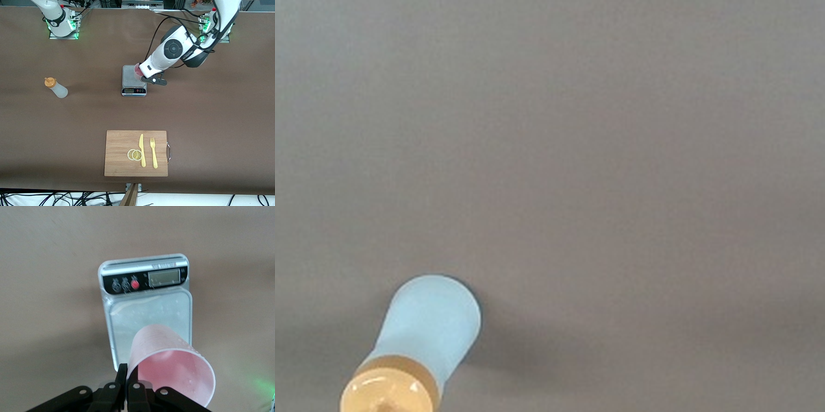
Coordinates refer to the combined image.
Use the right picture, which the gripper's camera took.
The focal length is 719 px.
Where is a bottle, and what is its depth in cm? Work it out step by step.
Pixel: (412, 361)
Opposite edges: (374, 347), (444, 384)
Span in the image = sqrt((444 - 374)^2 + (384 - 347)^2) = 79 px
Real span ≈ 5.0 cm
Depth = focal length * real span / span in the image = 719 * 5.0 / 79 = 45.5 cm
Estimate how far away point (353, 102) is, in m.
0.53
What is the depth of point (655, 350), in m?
0.57
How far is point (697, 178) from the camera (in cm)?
54.2
